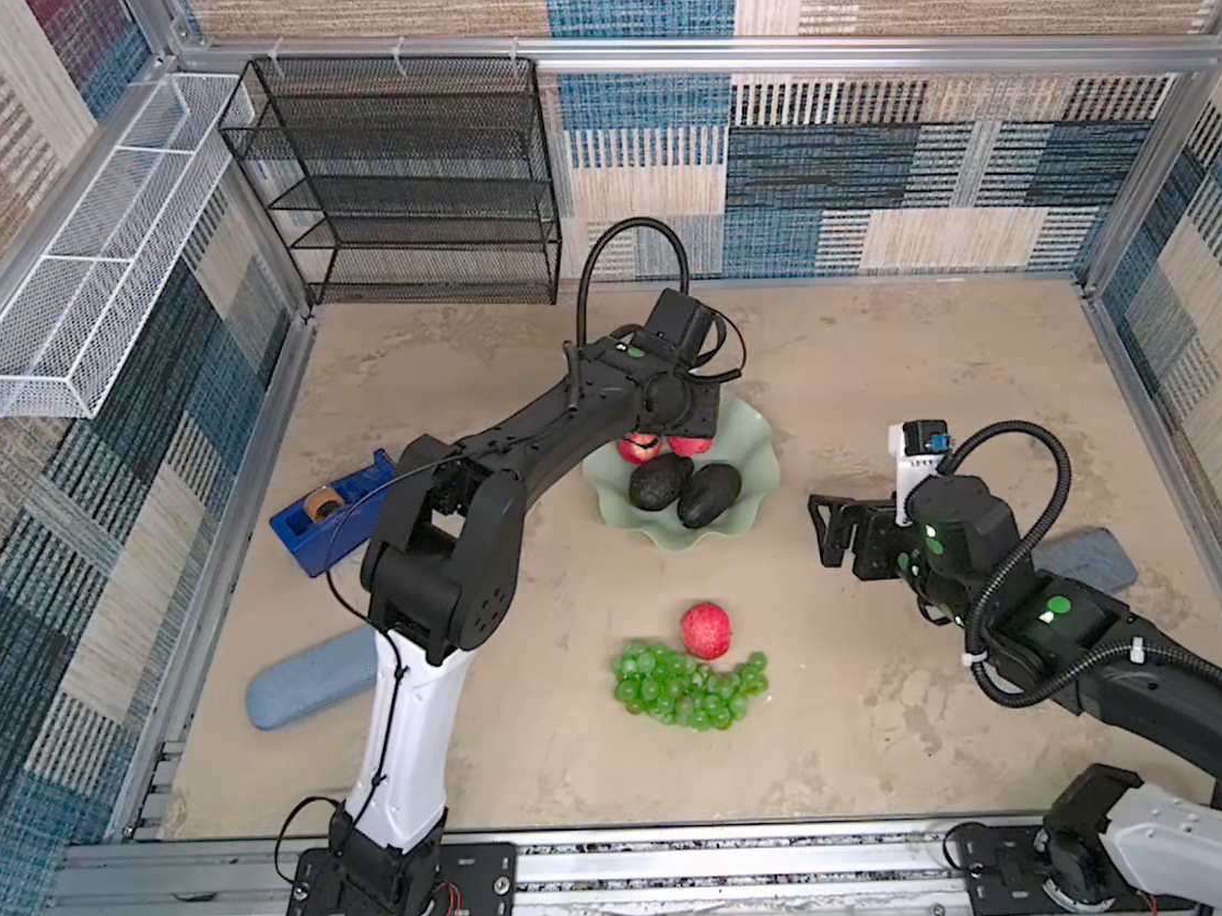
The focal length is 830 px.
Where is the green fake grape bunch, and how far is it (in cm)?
(661, 680), 82.7 cm
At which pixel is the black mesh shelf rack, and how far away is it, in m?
(392, 178), 1.132 m
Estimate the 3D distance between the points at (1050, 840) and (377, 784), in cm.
53.6
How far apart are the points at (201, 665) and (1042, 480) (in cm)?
99.9
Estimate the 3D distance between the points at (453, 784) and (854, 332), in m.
0.765
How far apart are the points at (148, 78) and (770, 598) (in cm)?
89.8
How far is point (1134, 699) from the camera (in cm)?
53.8
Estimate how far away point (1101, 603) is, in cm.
59.0
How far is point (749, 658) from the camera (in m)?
0.877
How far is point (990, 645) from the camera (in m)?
0.601
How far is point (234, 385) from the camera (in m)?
1.093
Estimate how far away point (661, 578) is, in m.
0.944
